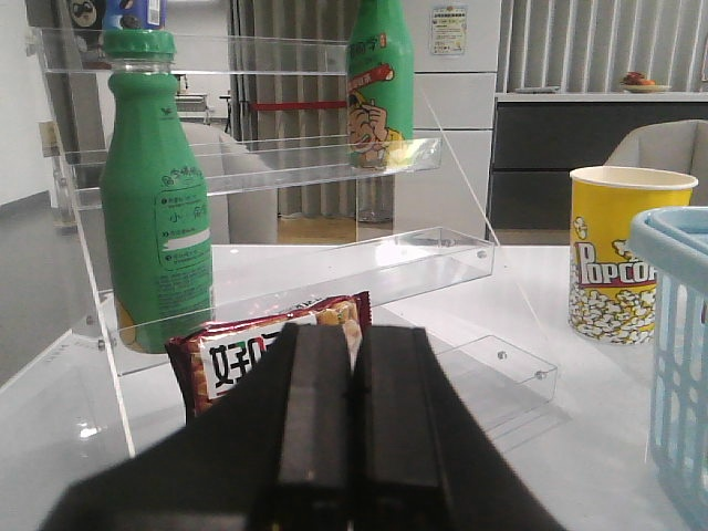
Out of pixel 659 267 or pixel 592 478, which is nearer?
pixel 659 267

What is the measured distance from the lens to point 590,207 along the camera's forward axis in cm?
56.4

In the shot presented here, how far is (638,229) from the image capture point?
1.146 feet

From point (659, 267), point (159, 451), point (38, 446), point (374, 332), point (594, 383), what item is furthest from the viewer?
point (594, 383)

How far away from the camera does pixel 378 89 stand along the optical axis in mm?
501

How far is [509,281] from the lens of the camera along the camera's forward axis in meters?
0.779

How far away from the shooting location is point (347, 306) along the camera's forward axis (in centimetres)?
38.6

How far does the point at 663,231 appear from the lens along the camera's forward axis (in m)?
0.334

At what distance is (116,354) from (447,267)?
27.6 centimetres

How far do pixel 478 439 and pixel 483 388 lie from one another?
45.6cm

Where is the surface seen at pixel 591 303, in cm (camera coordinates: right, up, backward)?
(25.5, -6.8, -59.0)

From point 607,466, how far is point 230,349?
29.4 cm

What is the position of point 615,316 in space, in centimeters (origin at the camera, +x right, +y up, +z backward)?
(27.6, -8.0, -57.9)

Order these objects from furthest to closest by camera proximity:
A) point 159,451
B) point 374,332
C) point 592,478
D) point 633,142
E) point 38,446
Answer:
point 633,142, point 38,446, point 592,478, point 374,332, point 159,451

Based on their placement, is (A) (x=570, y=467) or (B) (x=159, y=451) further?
(A) (x=570, y=467)

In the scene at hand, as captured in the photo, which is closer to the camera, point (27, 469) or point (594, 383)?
point (27, 469)

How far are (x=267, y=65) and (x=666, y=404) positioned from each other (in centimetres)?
42.0

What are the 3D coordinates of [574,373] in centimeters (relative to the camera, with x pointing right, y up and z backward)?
(21.6, -13.0, -53.7)

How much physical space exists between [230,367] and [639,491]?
0.296m

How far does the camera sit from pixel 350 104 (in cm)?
52.5

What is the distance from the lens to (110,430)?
45.1 centimetres

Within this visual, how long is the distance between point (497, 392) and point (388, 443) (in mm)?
461

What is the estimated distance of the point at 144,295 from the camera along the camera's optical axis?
0.352 meters
